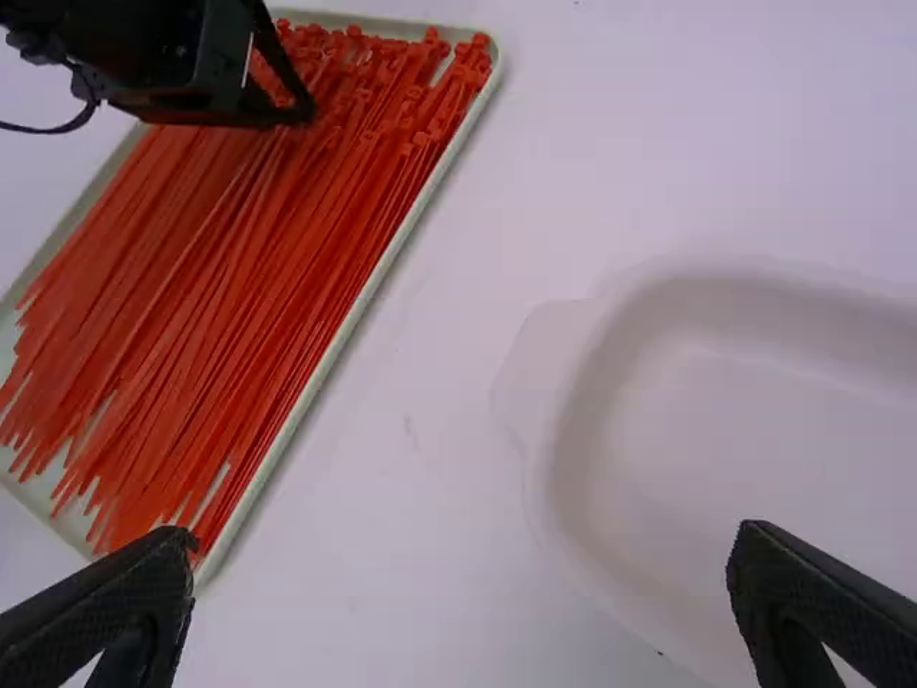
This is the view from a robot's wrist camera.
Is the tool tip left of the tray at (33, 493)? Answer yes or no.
No.
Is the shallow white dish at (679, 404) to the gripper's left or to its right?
Right.
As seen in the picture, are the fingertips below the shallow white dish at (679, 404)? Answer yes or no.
Yes.
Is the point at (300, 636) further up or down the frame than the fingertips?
Down.
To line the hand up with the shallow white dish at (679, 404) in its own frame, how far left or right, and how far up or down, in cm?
9.2 centimetres to the right, then 5.2 centimetres down.
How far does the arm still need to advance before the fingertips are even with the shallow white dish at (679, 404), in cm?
13.4 centimetres.
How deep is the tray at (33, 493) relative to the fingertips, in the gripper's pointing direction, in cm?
18.2 centimetres.
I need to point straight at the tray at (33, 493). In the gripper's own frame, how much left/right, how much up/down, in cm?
24.9 centimetres to the left, then 14.2 centimetres down.
